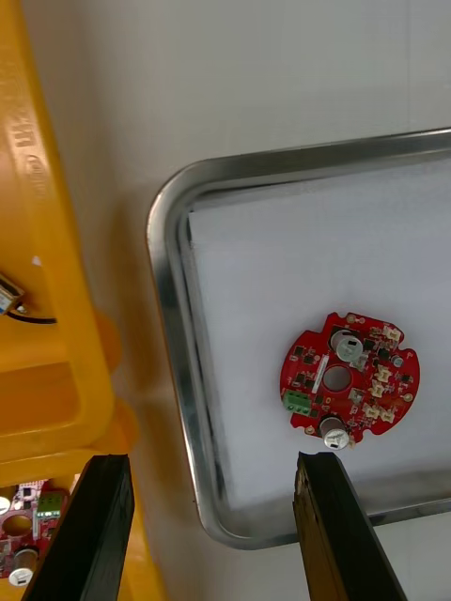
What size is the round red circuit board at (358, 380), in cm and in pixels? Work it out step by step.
Physical size ≈ 9.2 cm
Opposite edges: (284, 362), (416, 395)
Apparent size = √((416 − 284)² + (395 − 362)²) = 136 px
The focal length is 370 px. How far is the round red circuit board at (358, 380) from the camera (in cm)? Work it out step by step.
Depth = focal length × physical size ÷ apparent size = 370 × 9.2 ÷ 136 = 25.0 cm
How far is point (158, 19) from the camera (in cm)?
19.5
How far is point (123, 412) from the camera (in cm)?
24.5
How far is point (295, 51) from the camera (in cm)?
20.5
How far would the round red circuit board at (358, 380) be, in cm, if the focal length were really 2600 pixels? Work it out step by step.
Depth = focal length × physical size ÷ apparent size = 2600 × 9.2 ÷ 136 = 175.9 cm
